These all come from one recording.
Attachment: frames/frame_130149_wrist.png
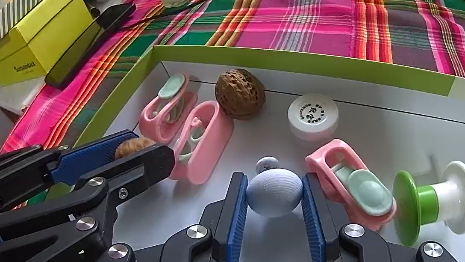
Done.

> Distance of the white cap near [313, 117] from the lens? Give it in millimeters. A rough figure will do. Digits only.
134
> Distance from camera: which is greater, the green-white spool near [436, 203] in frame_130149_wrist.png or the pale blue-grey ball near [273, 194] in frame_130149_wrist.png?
pale blue-grey ball
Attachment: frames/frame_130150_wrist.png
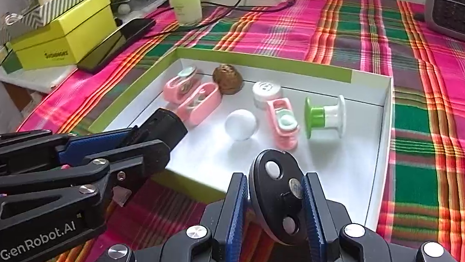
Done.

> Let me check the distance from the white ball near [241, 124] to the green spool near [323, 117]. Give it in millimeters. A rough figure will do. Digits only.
66
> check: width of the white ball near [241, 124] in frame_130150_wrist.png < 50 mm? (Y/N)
Y
